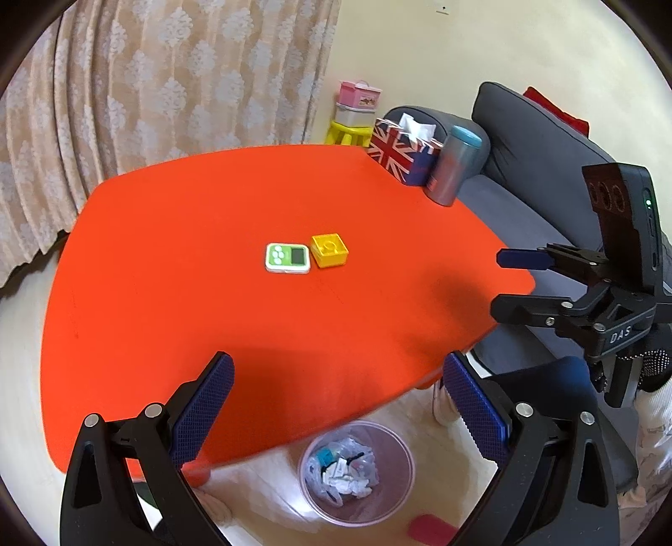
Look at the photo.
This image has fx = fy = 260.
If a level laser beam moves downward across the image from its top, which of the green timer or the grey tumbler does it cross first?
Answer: The grey tumbler.
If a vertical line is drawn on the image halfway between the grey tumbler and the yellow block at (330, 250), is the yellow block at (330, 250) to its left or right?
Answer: Left.
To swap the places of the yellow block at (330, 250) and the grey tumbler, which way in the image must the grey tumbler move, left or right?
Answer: Left.
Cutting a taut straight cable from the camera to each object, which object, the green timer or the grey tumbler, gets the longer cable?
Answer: The grey tumbler.
